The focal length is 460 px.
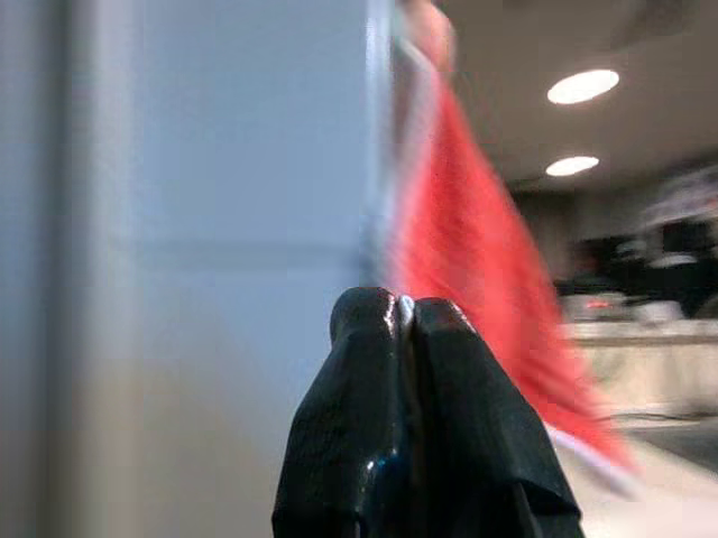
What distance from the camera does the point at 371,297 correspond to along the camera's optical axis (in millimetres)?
91

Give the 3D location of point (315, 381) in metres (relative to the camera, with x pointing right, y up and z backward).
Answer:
(-0.007, -0.017, -0.068)

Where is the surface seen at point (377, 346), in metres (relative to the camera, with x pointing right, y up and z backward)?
(0.002, -0.012, -0.071)

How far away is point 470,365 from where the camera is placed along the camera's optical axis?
0.220 feet

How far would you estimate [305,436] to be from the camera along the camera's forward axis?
0.200ft

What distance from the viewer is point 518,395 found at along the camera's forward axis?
0.219 feet

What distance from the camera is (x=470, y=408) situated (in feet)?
0.20

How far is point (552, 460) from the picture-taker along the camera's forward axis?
6.1 cm

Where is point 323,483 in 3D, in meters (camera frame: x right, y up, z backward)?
(-0.005, -0.026, -0.056)

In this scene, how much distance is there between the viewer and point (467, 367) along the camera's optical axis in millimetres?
67

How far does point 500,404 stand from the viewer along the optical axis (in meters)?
0.06

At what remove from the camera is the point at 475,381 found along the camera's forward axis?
0.06m

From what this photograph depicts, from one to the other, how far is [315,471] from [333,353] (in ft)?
0.06
